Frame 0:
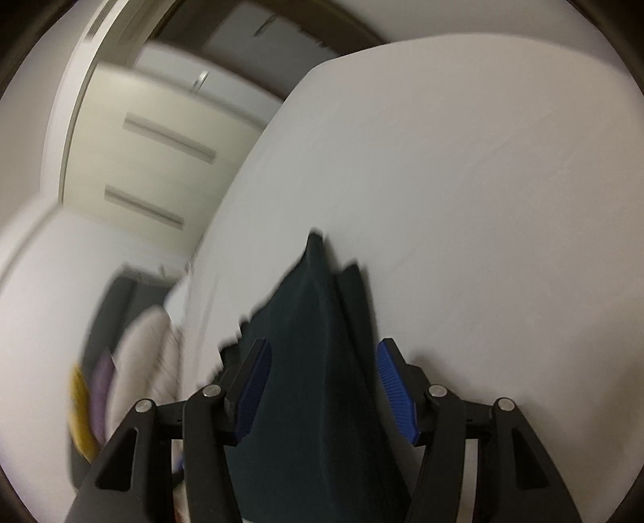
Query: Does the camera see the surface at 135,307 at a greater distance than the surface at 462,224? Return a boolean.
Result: True
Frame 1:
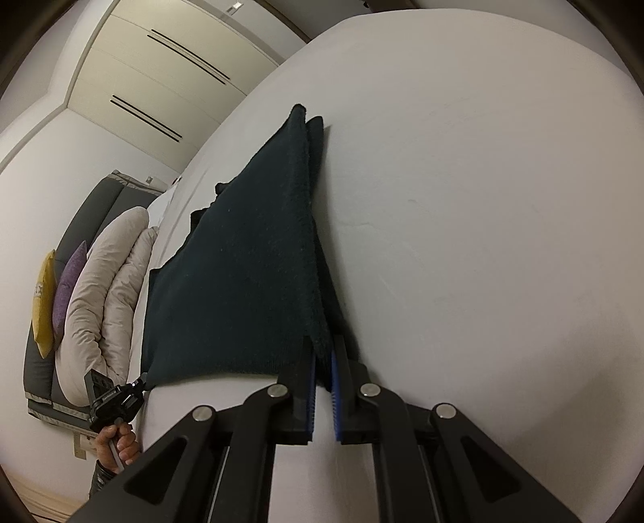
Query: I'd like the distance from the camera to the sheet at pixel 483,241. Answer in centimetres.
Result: 8.5
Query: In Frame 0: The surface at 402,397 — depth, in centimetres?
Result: 8.0
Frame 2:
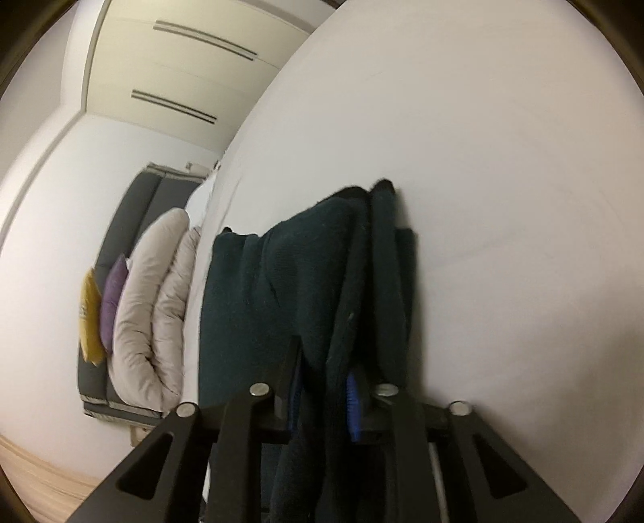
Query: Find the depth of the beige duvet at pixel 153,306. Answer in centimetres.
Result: 75.4
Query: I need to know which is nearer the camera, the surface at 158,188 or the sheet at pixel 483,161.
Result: sheet at pixel 483,161
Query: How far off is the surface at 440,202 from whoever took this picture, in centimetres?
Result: 11.6
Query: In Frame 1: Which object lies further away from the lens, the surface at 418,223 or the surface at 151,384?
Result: surface at 151,384
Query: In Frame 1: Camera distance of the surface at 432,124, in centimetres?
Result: 12.5
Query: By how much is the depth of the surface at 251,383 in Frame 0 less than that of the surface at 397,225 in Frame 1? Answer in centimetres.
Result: 3.2
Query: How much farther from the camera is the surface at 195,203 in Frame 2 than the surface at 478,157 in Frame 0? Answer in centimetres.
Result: 112.4
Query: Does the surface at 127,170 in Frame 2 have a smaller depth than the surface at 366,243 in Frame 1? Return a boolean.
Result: False
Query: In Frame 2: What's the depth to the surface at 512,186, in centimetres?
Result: 8.2
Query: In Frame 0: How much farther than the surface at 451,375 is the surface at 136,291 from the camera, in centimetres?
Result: 141.8
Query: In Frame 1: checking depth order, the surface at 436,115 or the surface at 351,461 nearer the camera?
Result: surface at 351,461
